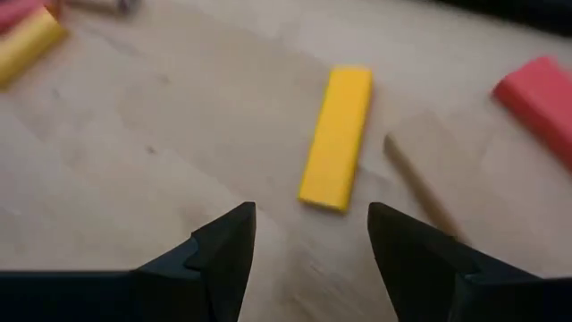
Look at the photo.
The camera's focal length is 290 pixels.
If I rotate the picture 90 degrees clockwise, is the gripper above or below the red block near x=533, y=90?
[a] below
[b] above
[b] above
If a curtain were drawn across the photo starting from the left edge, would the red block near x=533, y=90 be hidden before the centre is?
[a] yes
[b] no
[b] no
